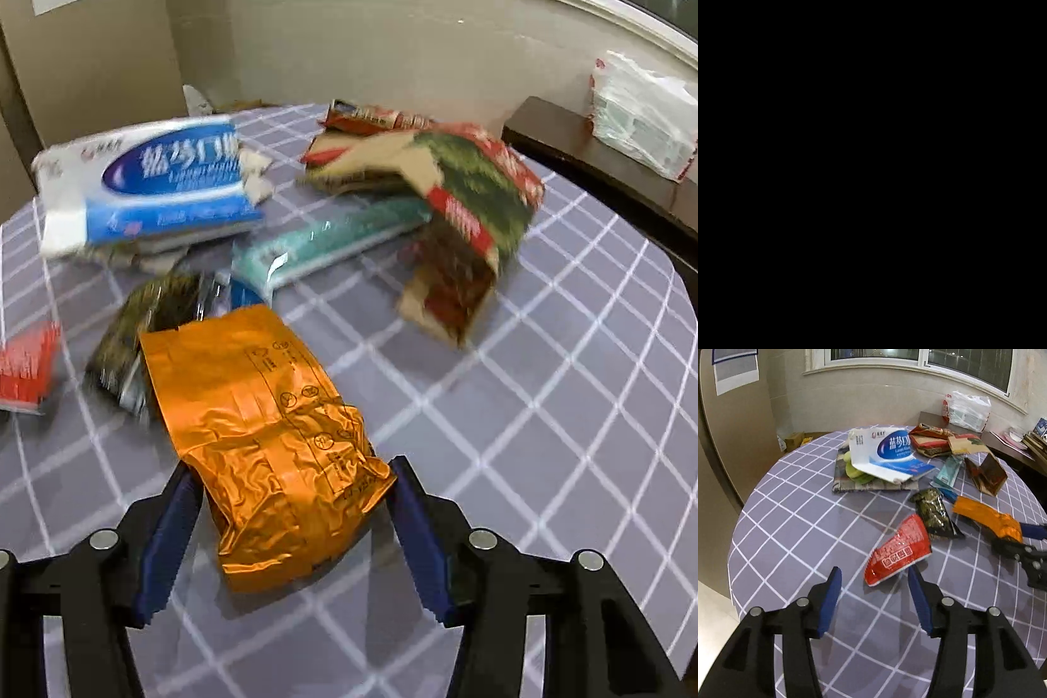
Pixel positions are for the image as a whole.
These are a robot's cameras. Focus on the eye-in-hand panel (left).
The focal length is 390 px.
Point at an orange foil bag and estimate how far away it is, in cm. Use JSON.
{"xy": [273, 444], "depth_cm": 10.7}
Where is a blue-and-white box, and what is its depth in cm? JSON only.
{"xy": [161, 179], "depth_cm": 18.9}
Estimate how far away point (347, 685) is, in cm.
8.9
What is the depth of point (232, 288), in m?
0.176
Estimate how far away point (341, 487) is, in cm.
10.1
